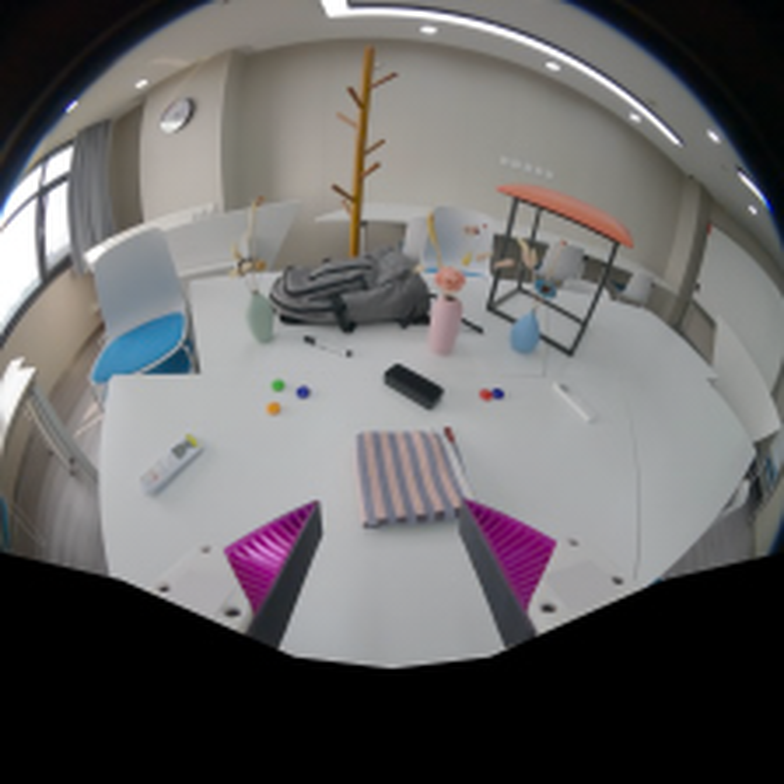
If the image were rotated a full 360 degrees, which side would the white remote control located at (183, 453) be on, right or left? left
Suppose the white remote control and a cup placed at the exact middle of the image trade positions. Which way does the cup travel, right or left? left
